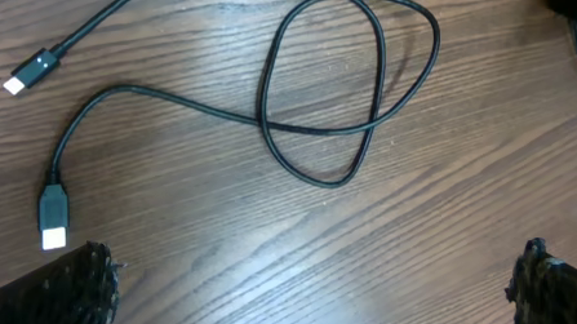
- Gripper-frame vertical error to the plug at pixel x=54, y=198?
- down by 8.0 centimeters
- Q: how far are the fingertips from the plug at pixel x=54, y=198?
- 22.1 centimeters
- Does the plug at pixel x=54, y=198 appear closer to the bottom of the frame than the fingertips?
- no
